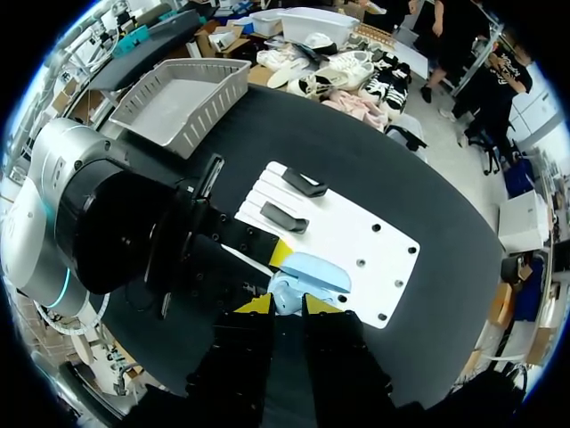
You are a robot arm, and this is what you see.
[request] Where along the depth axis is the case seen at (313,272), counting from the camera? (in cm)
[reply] 10.6 centimetres.
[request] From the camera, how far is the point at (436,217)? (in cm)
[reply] 28.9 centimetres.
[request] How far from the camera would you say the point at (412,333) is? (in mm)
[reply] 249 millimetres.
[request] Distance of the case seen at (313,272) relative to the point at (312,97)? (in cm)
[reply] 71.5 centimetres.
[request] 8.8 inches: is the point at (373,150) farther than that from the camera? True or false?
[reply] True.
